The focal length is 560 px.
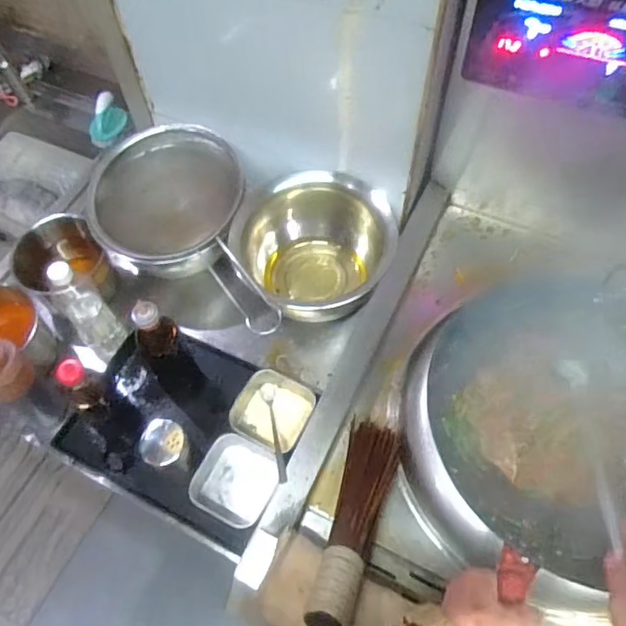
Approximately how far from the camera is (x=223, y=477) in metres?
0.806

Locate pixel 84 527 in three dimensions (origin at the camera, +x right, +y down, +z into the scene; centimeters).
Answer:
(-63.9, 60.1, 155.8)

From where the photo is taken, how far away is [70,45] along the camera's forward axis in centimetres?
113.4

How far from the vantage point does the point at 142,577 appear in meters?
1.559

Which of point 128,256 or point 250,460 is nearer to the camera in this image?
point 250,460

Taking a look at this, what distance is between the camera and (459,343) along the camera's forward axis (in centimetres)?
77.2

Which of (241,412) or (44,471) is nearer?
(241,412)

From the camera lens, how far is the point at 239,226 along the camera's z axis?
0.867 metres

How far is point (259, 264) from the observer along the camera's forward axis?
0.948 metres

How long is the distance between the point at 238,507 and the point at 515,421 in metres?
0.397

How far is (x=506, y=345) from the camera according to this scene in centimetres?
78.3

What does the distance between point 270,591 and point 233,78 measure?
75.9cm

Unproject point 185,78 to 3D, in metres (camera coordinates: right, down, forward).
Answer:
(-0.220, -0.407, 0.938)

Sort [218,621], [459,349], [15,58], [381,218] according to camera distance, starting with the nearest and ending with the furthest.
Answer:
[459,349] → [381,218] → [15,58] → [218,621]

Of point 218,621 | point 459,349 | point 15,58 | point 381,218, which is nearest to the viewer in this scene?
point 459,349

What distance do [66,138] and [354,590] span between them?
1.159 m

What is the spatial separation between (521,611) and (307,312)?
1.619ft

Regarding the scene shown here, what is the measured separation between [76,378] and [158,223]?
34.4 centimetres

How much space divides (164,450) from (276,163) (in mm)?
542

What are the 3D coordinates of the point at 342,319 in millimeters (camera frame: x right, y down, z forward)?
(48, 10, 919)

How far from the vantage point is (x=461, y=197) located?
1.002 m

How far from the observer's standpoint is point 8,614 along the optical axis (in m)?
1.425

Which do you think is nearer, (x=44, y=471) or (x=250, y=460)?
(x=250, y=460)
